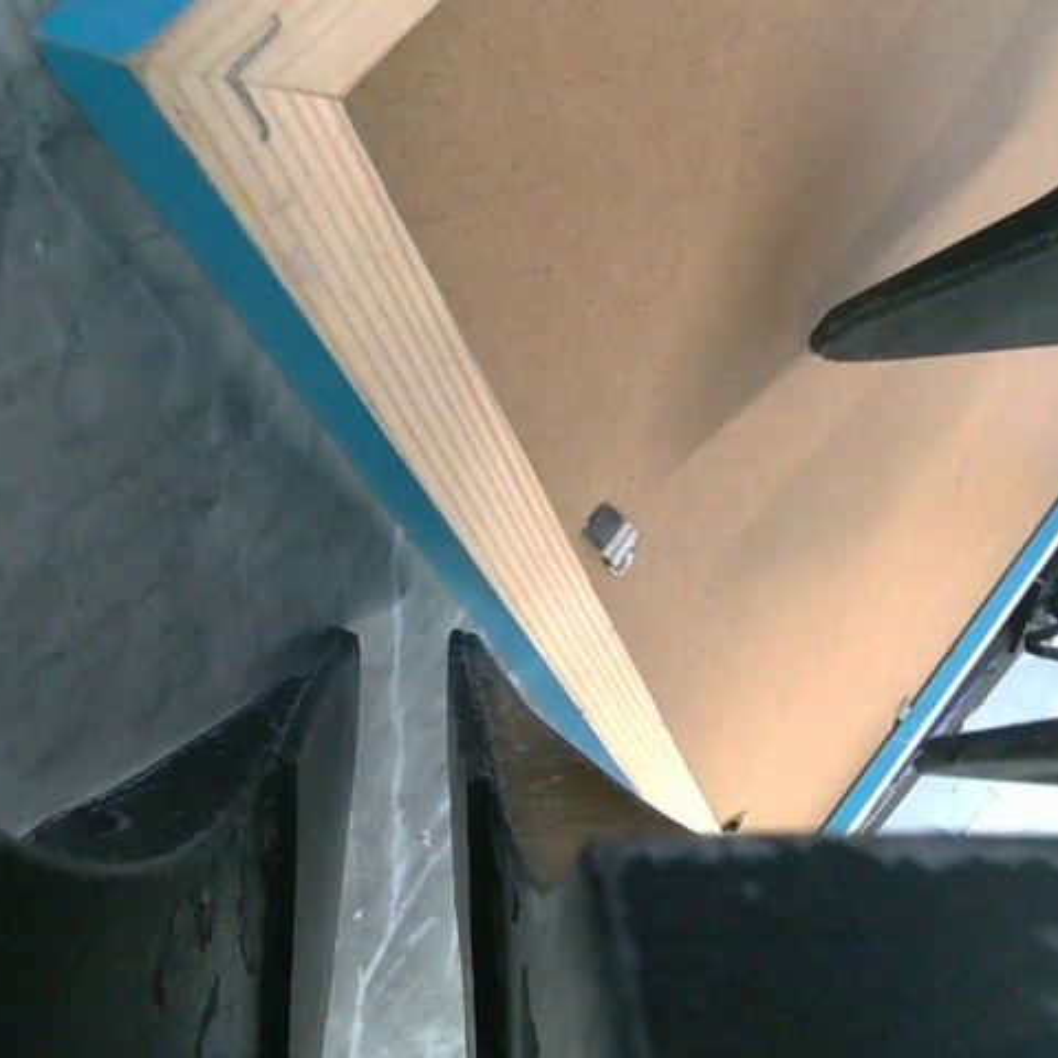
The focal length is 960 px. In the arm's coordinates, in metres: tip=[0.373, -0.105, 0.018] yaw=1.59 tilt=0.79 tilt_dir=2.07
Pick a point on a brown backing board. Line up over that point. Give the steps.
Brown backing board: at (664, 164)
Spot straight below the gripper: (365, 621)
Gap right in the picture ~ 0.046 m
Gap up in the picture ~ 0.067 m
Picture right, in the arm's axes = (cos(yaw), sin(yaw)) = (cos(1.59), sin(1.59)) = (-0.019, 1.000)
Picture up, in the arm's axes = (-sin(yaw), cos(yaw)) = (-1.000, -0.019)
Move = gap right * picture right + gap up * picture up = 0.046 * (-0.019, 1.000) + 0.067 * (-1.000, -0.019) = (-0.068, 0.045) m
Target = tip + move = (0.373, -0.105) + (-0.068, 0.045) = (0.305, -0.060) m
Length of the move = sqrt((-0.068)**2 + 0.045**2) = 0.082 m
Lined up before the move (within 0.02 m)? 0.082 >= 0.02, so no
